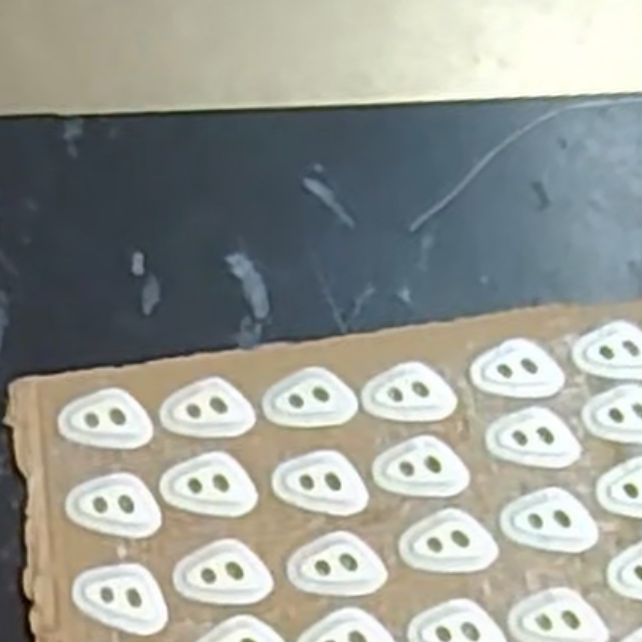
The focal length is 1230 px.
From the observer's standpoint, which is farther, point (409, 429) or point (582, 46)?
point (582, 46)

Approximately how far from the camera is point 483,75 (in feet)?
1.306

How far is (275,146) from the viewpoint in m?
0.370

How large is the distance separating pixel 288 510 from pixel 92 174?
0.384 feet

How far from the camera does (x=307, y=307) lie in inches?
14.06

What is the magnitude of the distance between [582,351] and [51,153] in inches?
6.60

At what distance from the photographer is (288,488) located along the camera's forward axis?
0.339 meters

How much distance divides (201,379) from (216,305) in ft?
0.075

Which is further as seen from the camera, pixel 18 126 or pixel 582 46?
pixel 582 46

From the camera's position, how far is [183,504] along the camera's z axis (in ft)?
1.106

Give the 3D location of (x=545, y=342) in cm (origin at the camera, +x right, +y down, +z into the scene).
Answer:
(6.4, 0.6, 35.4)

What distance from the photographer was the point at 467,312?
1.175 feet

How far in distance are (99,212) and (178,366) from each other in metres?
0.054

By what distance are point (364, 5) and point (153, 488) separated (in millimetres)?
176

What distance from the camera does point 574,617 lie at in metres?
0.333

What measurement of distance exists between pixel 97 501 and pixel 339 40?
0.169 meters

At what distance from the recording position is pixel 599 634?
0.332 meters

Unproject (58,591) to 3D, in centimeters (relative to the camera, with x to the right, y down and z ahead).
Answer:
(-7.1, 7.3, 33.0)

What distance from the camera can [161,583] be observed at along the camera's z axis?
1.090ft

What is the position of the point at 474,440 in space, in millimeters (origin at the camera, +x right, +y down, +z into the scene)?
(43, 33, 345)
